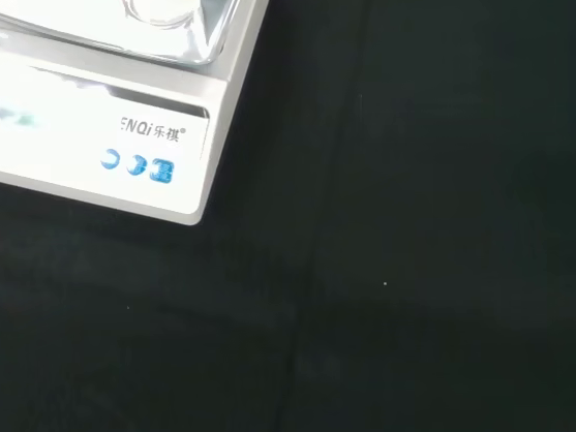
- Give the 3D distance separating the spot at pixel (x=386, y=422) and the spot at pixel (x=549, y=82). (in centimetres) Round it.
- 30 centimetres
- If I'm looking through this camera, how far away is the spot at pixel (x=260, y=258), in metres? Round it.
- 0.40 metres
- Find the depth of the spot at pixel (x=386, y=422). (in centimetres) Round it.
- 37 centimetres
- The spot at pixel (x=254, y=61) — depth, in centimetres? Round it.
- 47 centimetres
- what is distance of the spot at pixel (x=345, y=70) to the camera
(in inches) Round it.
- 19 inches
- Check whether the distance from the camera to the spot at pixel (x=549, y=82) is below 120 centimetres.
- yes
